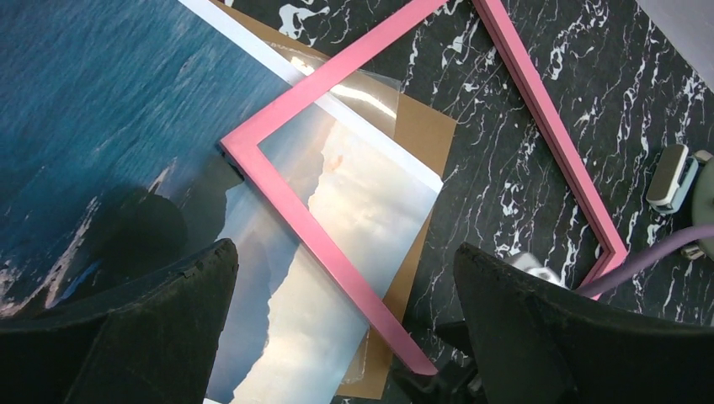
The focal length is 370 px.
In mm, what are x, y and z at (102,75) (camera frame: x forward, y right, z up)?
(269, -186, 98)

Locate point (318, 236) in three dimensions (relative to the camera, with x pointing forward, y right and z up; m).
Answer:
(0.330, -0.029, -0.028)

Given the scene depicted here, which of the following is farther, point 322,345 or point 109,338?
point 322,345

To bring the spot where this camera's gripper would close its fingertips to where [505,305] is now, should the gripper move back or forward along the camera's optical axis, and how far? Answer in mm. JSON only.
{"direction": "back", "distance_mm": 48}

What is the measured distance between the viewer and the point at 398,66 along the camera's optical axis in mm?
372

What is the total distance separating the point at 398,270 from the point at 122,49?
30.7cm

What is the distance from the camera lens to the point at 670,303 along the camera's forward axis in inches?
22.93

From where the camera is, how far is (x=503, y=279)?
102mm

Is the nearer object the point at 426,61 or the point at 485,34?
the point at 426,61

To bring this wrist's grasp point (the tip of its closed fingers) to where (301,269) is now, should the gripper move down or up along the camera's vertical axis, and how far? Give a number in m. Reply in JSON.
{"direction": "down", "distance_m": 0.041}

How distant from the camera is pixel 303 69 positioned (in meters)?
0.33

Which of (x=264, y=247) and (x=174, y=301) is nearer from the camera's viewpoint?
(x=174, y=301)

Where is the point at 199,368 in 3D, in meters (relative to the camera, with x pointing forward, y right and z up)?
(0.112, -0.047, -0.051)

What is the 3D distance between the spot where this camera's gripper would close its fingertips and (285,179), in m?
0.19

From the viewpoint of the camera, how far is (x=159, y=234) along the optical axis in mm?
286

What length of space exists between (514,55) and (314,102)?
0.25m

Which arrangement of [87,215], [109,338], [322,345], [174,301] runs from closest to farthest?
[109,338] < [174,301] < [87,215] < [322,345]

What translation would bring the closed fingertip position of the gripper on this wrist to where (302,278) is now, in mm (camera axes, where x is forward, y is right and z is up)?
(183, -41, -49)

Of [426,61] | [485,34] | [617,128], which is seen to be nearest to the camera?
[426,61]

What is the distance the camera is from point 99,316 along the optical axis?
72mm

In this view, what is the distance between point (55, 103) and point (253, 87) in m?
0.14

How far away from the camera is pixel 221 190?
30.5 centimetres

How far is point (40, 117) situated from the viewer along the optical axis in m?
0.26

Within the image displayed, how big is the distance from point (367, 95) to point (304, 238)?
152 millimetres

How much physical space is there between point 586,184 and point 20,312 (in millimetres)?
586

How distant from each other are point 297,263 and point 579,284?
1.311 feet

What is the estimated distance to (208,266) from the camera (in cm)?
11.9
